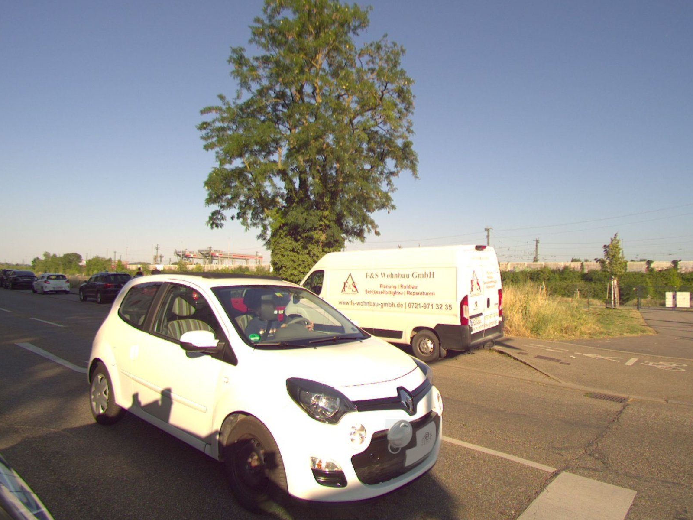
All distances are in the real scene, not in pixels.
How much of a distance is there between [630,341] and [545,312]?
2.33 meters

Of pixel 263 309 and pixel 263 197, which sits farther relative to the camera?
pixel 263 197

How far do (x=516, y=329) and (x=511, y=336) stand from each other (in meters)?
0.59

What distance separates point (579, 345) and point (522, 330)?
1538 millimetres

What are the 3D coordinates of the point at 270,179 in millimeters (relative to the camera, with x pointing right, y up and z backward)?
(-4457, 4636, -25441)

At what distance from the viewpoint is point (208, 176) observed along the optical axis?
2019 centimetres

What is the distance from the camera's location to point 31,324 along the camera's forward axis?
1235 cm

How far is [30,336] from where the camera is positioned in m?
9.88

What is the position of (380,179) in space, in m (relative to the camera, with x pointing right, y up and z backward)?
(1.84, 4.29, -23.46)

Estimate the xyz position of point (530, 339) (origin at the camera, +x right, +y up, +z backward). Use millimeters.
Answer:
(5048, -2117, -11899)

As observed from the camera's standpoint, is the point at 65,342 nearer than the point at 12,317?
Yes

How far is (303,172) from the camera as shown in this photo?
22.2m

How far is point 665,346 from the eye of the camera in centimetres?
1154

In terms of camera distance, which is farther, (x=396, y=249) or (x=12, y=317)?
(x=12, y=317)

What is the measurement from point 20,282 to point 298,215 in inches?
1121

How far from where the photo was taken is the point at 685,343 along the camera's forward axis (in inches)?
473

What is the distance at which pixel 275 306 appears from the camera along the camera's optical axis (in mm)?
4270

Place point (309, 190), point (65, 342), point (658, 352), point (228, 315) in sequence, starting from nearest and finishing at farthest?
point (228, 315)
point (65, 342)
point (658, 352)
point (309, 190)

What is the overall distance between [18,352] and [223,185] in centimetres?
1577

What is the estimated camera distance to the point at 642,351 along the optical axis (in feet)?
35.1

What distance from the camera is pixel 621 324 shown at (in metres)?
18.6

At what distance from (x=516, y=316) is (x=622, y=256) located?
2592 centimetres

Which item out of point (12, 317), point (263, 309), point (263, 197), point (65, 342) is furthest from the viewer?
point (263, 197)
